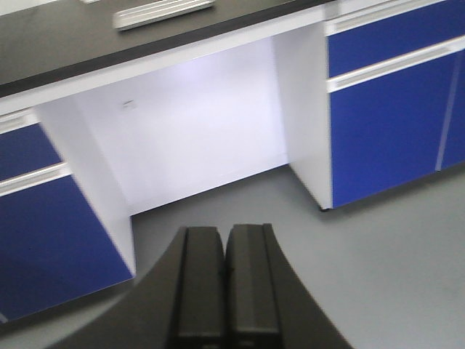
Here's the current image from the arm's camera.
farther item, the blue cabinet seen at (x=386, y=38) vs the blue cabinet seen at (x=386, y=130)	blue cabinet seen at (x=386, y=130)
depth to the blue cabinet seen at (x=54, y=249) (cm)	95.9
